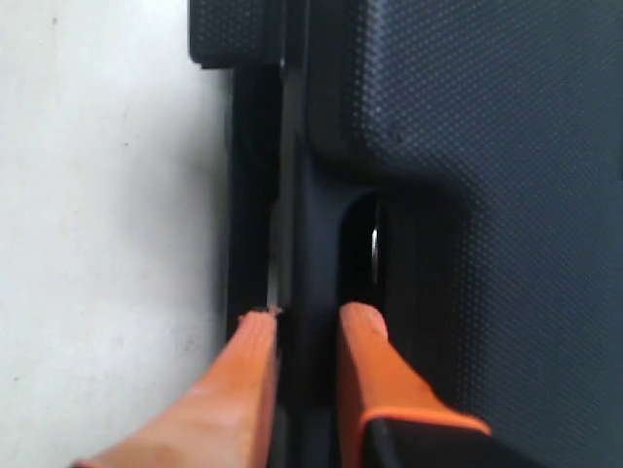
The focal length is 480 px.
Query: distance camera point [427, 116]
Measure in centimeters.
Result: Roughly 9.9 cm
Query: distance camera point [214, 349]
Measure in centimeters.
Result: Roughly 18.7 cm
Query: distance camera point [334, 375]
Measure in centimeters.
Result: Roughly 11.0 cm
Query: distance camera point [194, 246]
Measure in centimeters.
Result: Roughly 18.1 cm
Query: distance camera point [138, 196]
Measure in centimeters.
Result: Roughly 17.3 cm
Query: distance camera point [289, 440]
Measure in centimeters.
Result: Roughly 10.9 cm
